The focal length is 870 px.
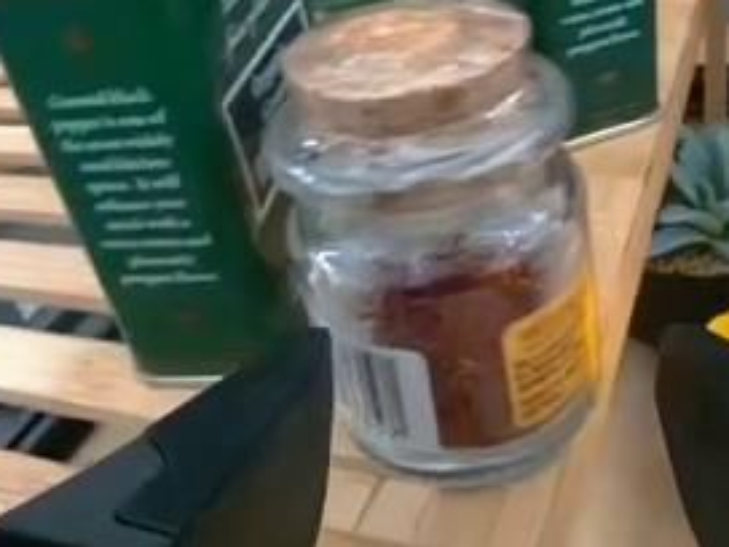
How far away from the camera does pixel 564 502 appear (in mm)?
121

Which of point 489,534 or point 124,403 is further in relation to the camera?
point 124,403

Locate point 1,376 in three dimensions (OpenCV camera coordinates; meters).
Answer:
(-0.066, 0.019, 0.163)

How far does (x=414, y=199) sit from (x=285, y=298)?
0.04 meters

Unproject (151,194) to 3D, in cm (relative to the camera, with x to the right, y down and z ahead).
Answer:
(-3.0, -1.1, 12.3)

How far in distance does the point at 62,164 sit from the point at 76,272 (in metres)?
0.07

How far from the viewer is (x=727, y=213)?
301 millimetres

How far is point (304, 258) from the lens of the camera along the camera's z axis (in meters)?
0.12

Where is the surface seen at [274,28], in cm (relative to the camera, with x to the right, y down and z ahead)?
(-1.4, -3.9, 13.6)

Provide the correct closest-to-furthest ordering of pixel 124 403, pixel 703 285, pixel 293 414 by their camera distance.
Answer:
pixel 293 414
pixel 124 403
pixel 703 285

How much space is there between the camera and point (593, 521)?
31.6 centimetres

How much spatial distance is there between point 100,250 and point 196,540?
0.245 feet

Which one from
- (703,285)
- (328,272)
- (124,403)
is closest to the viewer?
(328,272)

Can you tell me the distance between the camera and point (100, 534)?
62mm

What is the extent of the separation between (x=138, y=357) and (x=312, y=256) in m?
0.05

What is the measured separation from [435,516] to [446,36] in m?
0.06

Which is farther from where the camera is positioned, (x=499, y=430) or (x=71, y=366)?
(x=71, y=366)

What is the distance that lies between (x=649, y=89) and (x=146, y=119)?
0.394ft

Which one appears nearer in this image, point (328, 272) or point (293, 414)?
point (293, 414)

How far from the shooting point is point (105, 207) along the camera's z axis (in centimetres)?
12.6

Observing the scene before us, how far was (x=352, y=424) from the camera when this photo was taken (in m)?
0.13

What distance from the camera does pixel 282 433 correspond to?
8.4 cm

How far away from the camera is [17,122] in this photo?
27.3 cm
